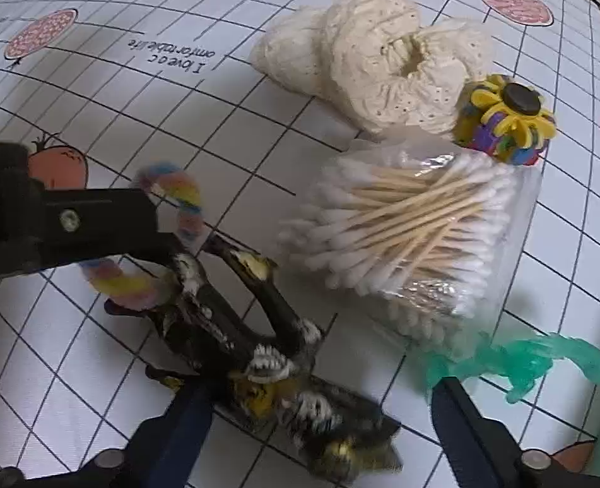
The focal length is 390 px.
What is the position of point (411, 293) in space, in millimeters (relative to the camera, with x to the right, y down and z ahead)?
(36, 16, 121)

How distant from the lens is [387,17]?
5.89 inches

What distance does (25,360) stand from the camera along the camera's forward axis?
0.136 meters

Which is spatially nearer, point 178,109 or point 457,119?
point 457,119

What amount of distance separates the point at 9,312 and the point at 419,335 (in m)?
0.180

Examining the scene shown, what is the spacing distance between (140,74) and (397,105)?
0.145 metres

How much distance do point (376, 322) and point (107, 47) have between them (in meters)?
0.234

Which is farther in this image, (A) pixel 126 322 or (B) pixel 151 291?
(A) pixel 126 322

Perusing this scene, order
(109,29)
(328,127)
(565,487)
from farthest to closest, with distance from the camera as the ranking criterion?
(109,29)
(328,127)
(565,487)

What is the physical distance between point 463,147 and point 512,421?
0.360 ft

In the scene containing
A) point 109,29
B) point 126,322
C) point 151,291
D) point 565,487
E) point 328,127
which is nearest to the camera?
point 565,487

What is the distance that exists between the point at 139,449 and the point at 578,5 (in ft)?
1.441

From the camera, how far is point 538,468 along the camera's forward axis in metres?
0.062

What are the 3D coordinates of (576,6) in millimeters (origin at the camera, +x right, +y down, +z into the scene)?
(252, -231, 242)

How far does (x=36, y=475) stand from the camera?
11.6 cm

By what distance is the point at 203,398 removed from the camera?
0.331 ft

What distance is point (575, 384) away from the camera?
127 mm

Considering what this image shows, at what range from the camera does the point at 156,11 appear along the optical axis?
0.223 meters

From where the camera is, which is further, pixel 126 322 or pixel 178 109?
pixel 178 109

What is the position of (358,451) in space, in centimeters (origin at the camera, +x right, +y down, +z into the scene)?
(1.7, 6.3, 10.5)

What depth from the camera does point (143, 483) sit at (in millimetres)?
64

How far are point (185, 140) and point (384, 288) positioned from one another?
117 mm

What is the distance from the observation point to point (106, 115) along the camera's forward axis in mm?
185
